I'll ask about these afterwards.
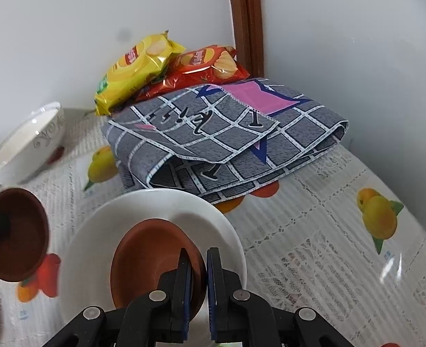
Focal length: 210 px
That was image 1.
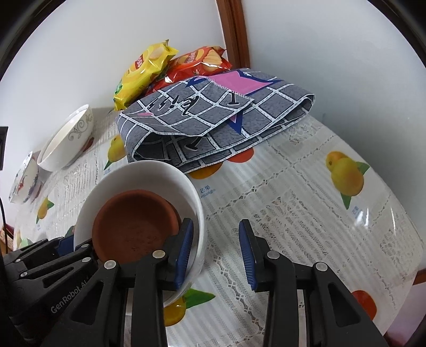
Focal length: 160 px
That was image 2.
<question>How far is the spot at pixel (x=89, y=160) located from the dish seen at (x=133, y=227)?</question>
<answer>22.9 cm</answer>
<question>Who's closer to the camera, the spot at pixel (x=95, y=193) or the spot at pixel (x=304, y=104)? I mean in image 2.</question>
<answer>The spot at pixel (x=95, y=193)</answer>
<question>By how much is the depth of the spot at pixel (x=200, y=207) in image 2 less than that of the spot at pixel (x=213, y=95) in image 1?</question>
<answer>17.2 cm</answer>
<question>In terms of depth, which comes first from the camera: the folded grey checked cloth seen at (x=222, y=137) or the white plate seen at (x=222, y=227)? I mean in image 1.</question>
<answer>The white plate</answer>
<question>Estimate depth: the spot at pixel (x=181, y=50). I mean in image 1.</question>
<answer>29.1 cm</answer>
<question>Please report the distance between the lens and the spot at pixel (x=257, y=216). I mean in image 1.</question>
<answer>19.0 cm</answer>
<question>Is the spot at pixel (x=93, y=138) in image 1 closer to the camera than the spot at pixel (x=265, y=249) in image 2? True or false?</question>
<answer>False</answer>
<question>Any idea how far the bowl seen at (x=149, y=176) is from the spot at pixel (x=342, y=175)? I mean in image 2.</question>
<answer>20.9 cm</answer>
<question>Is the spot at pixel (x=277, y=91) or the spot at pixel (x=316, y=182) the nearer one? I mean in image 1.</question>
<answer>The spot at pixel (x=316, y=182)</answer>
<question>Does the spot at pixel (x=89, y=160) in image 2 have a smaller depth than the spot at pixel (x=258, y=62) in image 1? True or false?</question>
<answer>True</answer>
